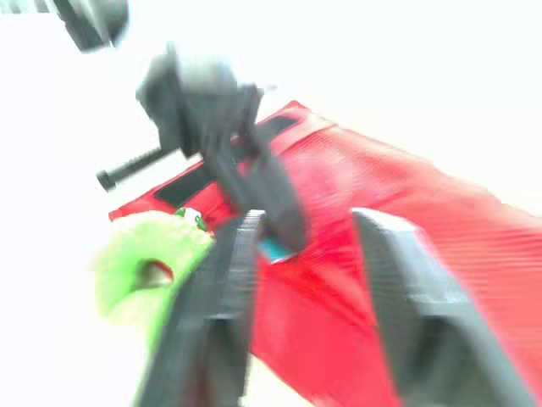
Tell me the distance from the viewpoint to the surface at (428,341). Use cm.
Approximately 6.1 cm.

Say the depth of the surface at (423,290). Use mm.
Approximately 63 mm.

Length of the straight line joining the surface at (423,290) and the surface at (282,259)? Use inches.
Approximately 4.9 in.

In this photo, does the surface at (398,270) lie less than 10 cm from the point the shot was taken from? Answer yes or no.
Yes.

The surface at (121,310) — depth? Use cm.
Approximately 15.9 cm.

